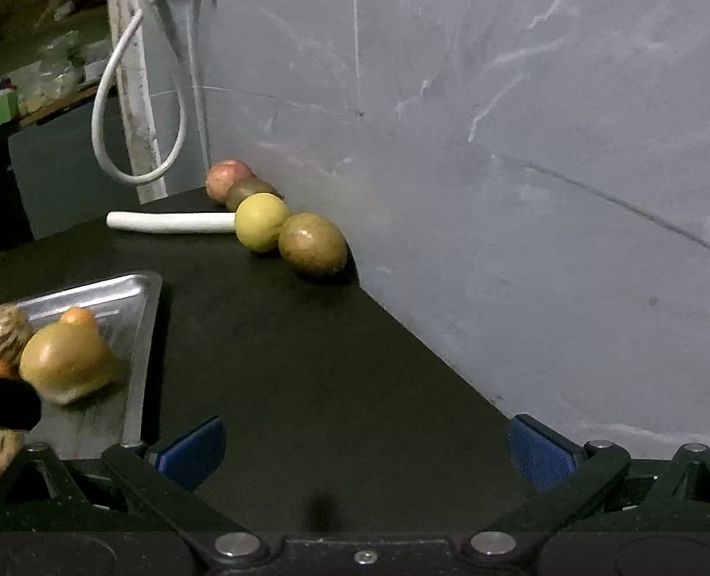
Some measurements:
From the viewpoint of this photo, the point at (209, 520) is 6.1 cm away.
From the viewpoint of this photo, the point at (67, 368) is 22.9 cm away.
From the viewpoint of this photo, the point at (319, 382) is 27.1 cm away.
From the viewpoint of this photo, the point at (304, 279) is 37.4 cm away.
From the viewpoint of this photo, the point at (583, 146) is 15.0 cm away.
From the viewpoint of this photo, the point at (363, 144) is 29.6 cm away.
